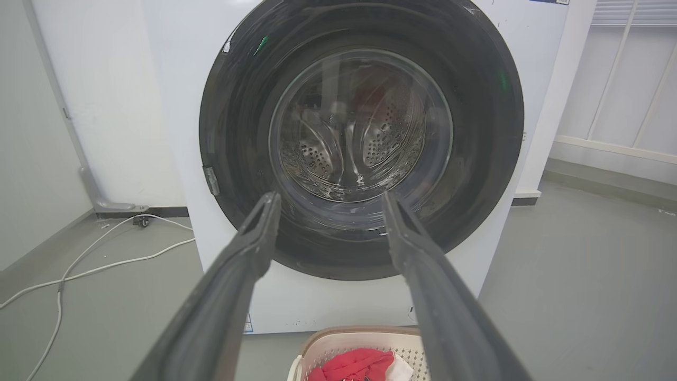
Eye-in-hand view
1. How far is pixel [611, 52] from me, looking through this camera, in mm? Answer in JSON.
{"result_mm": 1259}
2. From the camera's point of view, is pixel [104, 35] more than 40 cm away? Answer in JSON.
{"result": true}
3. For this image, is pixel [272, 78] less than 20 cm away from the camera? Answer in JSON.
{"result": false}
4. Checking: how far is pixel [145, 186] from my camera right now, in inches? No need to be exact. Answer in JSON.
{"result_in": 41}
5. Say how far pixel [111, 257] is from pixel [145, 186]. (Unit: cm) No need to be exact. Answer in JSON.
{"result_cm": 30}
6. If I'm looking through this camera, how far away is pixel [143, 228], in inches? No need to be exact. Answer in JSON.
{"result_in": 41}
